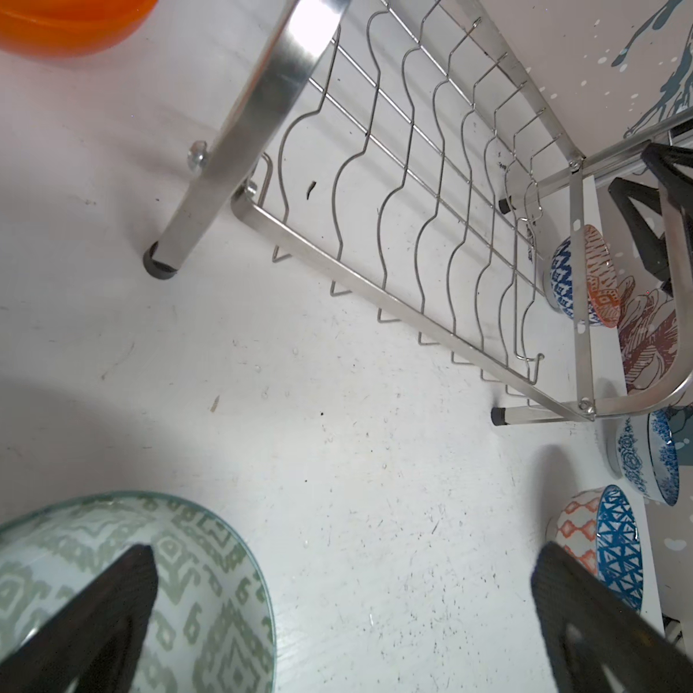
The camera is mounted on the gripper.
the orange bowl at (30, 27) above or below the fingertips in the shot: above
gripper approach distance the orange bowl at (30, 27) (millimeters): 97
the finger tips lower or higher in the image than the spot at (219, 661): higher
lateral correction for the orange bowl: left
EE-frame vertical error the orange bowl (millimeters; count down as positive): -116
